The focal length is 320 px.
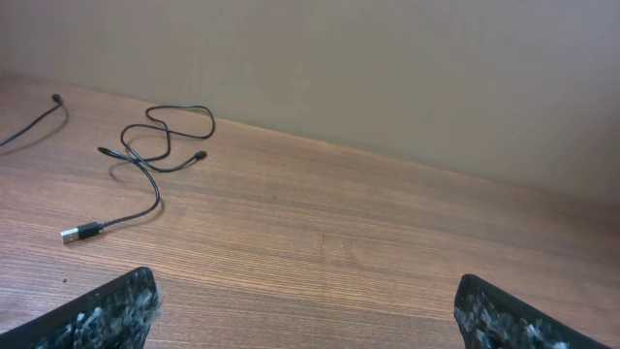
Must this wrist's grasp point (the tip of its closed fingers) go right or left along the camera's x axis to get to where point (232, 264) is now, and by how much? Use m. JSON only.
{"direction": "left", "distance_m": 0.078}

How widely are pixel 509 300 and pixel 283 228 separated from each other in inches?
12.66

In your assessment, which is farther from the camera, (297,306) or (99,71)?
(99,71)

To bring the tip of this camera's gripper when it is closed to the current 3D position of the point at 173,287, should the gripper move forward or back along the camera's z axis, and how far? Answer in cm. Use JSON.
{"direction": "forward", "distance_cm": 18.3}

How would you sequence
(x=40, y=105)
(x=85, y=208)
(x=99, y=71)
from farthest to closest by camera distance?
(x=99, y=71)
(x=40, y=105)
(x=85, y=208)

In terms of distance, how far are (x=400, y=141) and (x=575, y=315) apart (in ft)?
1.302

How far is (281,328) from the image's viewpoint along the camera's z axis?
0.272m

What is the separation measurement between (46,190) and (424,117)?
24.23 inches

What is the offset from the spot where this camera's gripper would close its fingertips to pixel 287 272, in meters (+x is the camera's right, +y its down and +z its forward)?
(-0.023, 0.067, 0.230)

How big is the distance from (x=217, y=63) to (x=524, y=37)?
561mm

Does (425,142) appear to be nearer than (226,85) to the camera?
No

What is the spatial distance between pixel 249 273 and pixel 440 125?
1.676 feet

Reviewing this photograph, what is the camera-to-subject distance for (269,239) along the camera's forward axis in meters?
0.361

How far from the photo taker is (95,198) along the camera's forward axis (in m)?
0.347

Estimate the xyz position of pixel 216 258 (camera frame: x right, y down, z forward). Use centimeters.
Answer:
(-9.6, 8.4, 31.8)

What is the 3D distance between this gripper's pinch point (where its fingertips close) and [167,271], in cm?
24.2

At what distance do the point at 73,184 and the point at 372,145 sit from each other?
0.514 metres

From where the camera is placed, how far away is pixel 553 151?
686 millimetres

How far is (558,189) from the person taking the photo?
73.9 centimetres

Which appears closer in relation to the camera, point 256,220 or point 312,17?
point 256,220

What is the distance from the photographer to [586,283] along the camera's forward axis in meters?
0.448

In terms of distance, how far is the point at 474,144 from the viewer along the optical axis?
0.673 metres

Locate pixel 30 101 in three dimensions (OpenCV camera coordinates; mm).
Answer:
(-440, -116, 488)

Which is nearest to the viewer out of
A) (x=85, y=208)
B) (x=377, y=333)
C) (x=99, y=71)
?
(x=377, y=333)

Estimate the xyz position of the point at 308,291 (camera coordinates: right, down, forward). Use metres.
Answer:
(-0.002, 0.116, 0.313)

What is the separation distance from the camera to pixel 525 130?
65.8 cm

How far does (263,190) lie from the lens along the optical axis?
442 mm
